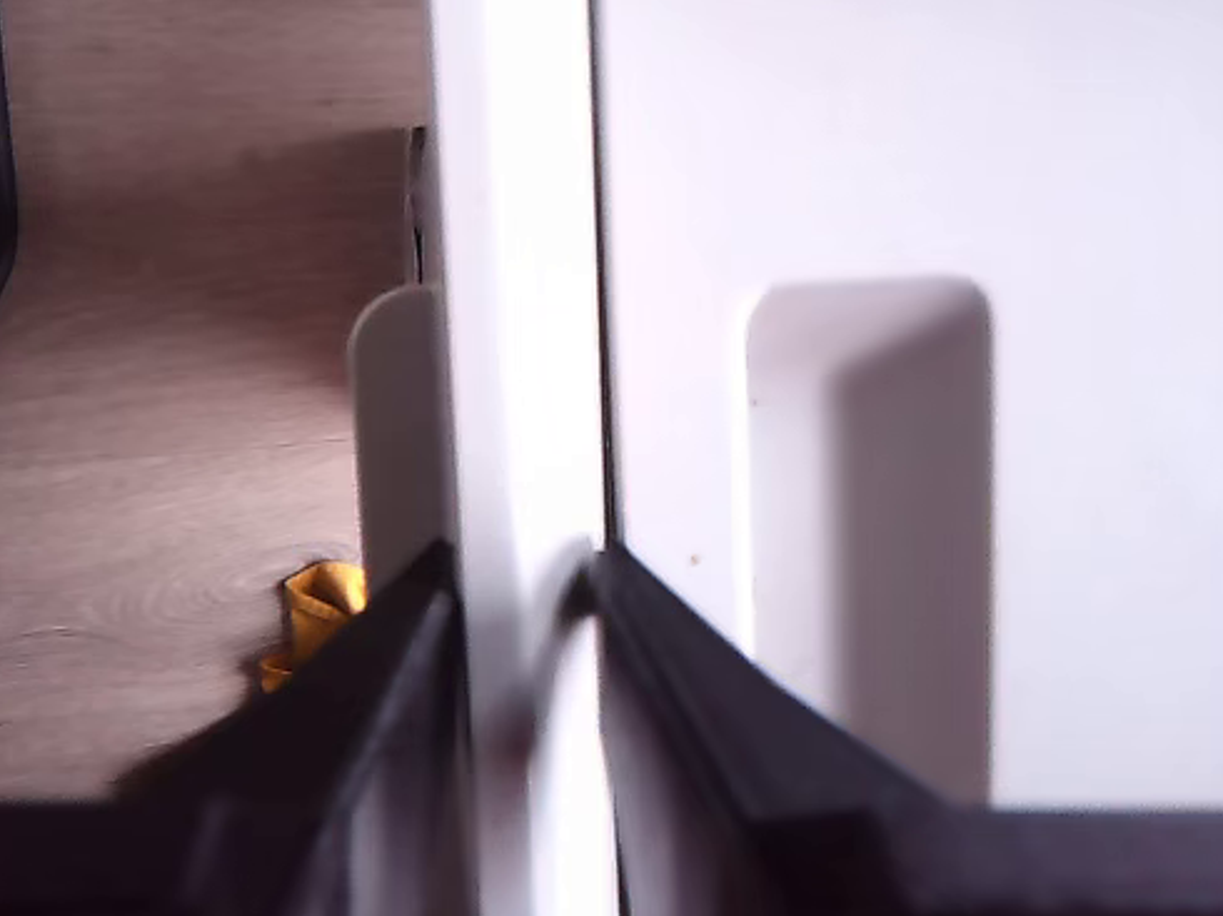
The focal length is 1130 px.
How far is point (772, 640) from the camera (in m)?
0.142
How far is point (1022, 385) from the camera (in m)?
0.139
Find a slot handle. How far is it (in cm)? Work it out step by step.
Position in the image: (867, 485)
Edge pixels: (743, 536), (990, 539)
Size in the image = √((990 − 743)² + (539 − 536)²) = 247 px
True size ≈ 3.2 cm
Distance = focal length × true size ÷ size in the image = 1130 × 3.2 ÷ 247 = 14.6 cm
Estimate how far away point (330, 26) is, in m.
0.754
